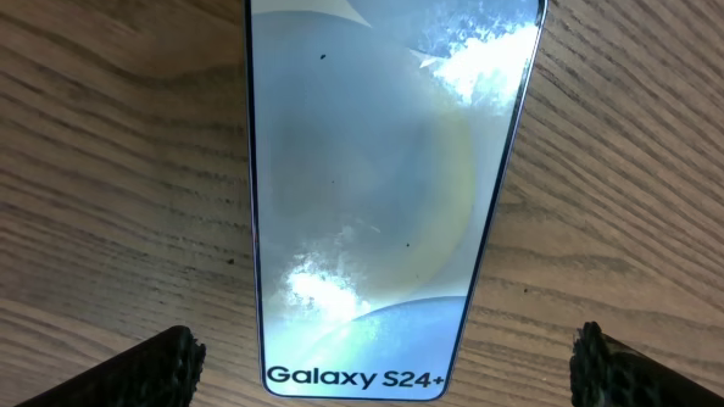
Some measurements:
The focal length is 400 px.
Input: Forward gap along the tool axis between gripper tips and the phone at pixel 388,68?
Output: Around 0.04 m.
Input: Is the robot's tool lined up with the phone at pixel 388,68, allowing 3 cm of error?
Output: Nope.
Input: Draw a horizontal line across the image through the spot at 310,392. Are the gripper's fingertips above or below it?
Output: Above.
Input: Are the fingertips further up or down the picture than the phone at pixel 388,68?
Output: Down.
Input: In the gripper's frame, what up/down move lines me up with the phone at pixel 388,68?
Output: Up 0.06 m.
